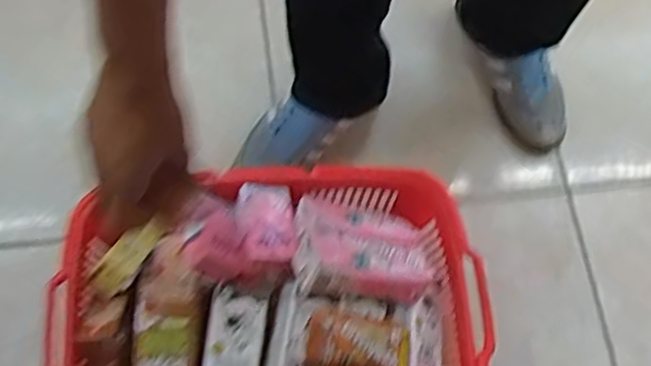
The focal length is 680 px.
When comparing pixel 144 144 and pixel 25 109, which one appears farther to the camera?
pixel 25 109

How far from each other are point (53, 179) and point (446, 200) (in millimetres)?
508

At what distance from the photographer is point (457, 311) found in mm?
682

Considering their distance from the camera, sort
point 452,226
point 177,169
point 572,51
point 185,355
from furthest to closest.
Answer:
point 572,51 > point 452,226 > point 185,355 > point 177,169

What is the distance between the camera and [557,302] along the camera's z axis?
90.6cm

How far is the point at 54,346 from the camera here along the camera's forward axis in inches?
24.82

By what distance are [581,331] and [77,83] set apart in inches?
29.82

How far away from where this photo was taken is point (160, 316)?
63.3cm

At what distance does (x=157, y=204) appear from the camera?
510 mm

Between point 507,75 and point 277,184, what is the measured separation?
40.4 centimetres

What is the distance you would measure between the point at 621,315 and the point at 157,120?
707 mm

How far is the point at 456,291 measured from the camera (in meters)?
0.686

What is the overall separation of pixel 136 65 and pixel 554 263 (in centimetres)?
67.4

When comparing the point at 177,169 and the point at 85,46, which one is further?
the point at 85,46

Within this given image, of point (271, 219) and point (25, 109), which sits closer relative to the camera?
point (271, 219)

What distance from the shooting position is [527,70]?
91.8cm

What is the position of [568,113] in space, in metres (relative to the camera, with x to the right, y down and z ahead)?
(0.349, -0.100, 0.970)

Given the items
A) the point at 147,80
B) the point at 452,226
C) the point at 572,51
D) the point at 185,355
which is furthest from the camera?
the point at 572,51

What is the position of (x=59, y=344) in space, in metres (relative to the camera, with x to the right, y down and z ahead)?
(-0.249, 0.152, 0.633)

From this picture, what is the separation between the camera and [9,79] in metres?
0.910

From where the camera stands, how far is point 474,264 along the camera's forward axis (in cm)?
68.6

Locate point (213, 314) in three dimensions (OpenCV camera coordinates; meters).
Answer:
(-0.105, 0.123, 0.633)

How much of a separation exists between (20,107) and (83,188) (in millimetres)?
140
